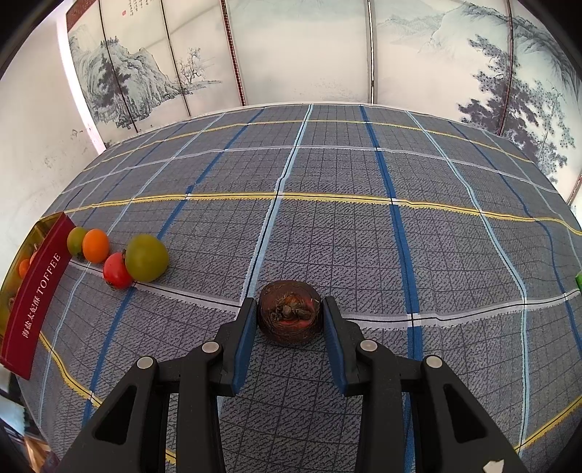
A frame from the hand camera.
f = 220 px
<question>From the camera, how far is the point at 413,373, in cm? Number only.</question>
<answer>6.0</answer>
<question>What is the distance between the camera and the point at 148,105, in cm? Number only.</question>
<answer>95.1</answer>
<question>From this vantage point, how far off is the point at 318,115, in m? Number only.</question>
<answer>0.348</answer>
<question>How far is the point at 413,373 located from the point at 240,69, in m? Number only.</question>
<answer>0.939</answer>
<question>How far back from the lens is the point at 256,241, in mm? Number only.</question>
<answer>167</answer>
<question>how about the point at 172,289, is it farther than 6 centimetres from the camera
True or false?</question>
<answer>true</answer>
